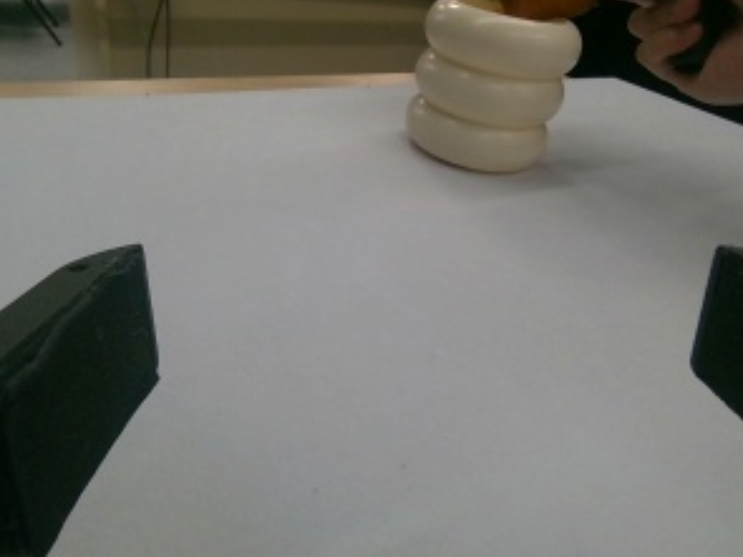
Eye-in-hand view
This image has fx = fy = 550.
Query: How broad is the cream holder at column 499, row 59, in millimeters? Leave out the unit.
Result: 98
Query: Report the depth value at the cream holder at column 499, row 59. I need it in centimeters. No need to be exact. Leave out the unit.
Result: 33
